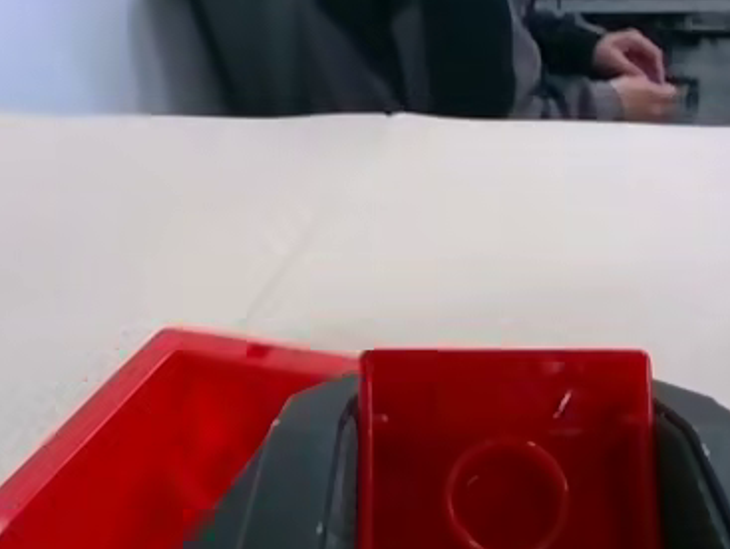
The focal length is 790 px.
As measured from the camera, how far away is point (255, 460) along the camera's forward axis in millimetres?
75

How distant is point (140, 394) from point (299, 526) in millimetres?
168

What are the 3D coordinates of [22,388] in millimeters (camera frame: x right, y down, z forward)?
(-149, 51, 354)

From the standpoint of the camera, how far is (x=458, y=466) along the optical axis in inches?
3.25

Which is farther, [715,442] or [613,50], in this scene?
[613,50]

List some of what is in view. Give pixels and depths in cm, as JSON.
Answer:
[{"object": "red block", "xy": [500, 532], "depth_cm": 8.0}]

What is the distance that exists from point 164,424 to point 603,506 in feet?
0.570

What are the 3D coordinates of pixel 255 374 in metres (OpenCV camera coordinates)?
(-0.031, 0.029, 0.229)

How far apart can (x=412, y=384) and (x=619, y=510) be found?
0.026 metres

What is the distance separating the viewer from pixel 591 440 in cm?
8.1

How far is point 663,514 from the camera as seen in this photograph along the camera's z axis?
2.96 inches

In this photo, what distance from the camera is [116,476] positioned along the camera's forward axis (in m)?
0.212

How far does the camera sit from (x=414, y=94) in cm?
95.7

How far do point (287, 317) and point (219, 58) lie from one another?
0.625m

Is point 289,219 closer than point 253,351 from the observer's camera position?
No

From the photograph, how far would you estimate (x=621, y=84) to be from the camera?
1.036m

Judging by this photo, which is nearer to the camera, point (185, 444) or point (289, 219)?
point (185, 444)

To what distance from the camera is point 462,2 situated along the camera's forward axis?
87.6cm
